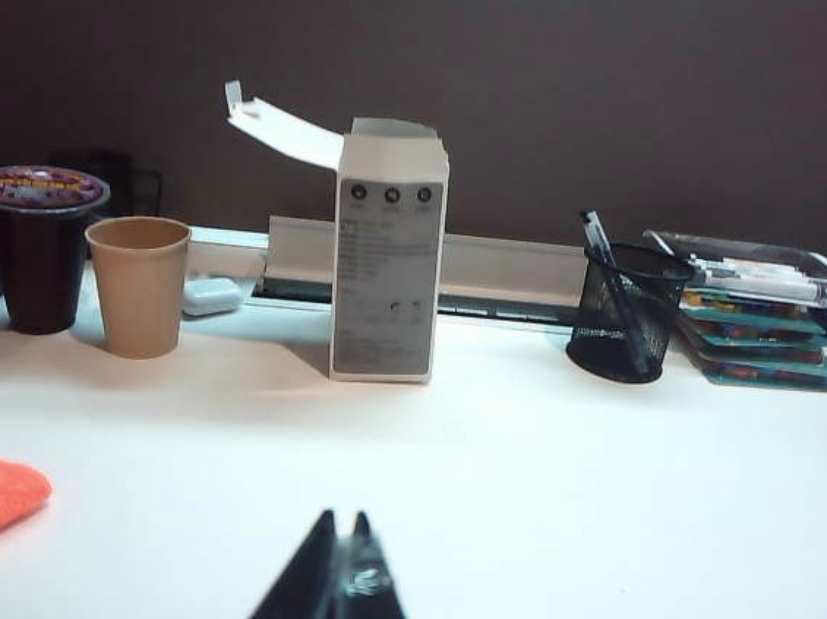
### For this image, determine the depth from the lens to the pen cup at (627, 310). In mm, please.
Its depth is about 553 millimetres.

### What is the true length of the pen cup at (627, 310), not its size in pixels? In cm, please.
Somewhere around 12.1 centimetres.

